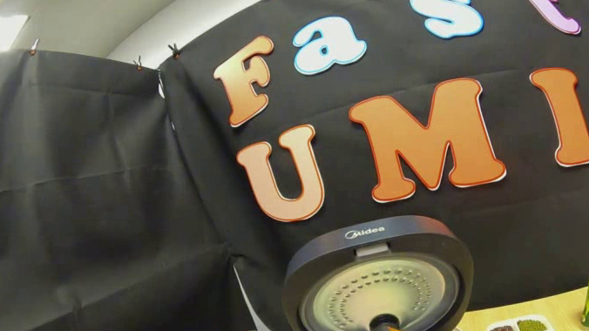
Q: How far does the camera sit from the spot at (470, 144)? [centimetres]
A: Approx. 59.2 cm
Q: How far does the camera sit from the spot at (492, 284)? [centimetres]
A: Approx. 56.0 cm
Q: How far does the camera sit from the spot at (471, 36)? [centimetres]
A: Approx. 57.9 cm
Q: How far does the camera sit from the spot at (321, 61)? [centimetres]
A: Approx. 82.9 cm
